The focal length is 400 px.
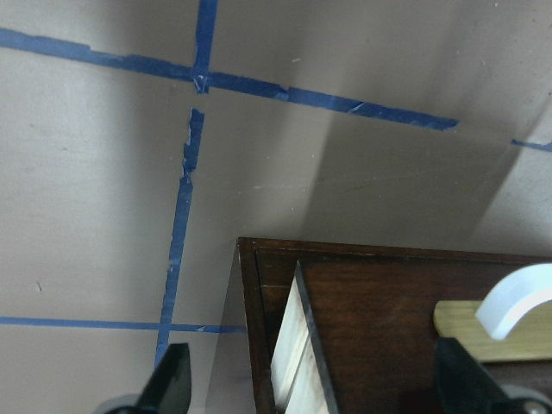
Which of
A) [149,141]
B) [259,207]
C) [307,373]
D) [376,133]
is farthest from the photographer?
[259,207]

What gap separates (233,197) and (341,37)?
0.440ft

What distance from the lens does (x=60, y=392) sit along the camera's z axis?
1.353ft

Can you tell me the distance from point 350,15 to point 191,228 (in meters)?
0.189

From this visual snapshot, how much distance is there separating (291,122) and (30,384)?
37.0cm

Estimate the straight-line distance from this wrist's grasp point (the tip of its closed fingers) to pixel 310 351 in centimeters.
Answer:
3.0

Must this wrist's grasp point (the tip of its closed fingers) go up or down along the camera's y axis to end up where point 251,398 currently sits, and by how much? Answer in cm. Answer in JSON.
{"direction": "down", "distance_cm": 4.9}

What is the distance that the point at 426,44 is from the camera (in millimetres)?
254

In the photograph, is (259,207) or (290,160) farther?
(259,207)

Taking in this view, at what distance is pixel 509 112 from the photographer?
29.2cm

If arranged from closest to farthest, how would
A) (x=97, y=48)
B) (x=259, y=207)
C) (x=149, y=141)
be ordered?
(x=97, y=48) → (x=149, y=141) → (x=259, y=207)

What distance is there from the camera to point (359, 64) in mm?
256

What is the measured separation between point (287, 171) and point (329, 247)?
0.270 feet

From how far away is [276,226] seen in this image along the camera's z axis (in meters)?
0.324

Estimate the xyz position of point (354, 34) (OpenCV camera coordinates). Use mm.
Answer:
(46, -105, 245)

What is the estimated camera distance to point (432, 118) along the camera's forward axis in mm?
286

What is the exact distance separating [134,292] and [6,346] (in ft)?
0.441

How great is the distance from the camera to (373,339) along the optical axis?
196mm

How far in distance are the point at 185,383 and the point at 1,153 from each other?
0.210 metres

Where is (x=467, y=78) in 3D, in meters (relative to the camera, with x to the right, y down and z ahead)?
(0.128, -0.087, 0.271)

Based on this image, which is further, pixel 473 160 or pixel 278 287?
pixel 473 160

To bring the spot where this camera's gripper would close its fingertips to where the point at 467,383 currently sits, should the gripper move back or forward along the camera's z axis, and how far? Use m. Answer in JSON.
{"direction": "back", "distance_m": 0.042}

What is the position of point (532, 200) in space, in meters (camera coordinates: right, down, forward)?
(0.220, -0.005, 0.347)

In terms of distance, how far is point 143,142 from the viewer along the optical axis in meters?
0.266

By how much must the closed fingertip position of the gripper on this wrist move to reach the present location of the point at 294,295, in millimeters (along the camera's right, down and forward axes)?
(-4, -8, 63)

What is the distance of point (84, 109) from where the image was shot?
0.248 meters

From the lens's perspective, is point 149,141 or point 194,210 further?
point 194,210
